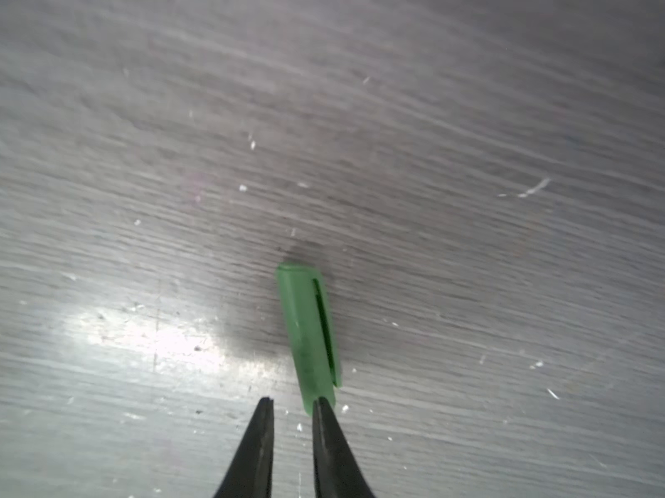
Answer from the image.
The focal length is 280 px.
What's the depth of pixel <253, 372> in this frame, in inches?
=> 4.4
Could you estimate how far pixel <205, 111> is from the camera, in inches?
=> 3.6
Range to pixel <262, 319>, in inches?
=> 4.2
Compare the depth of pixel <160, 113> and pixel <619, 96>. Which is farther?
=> pixel <619, 96>
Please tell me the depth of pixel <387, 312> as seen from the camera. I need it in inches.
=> 4.6
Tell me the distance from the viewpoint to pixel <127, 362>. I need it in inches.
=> 4.0
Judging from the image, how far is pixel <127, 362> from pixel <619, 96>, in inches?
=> 8.1
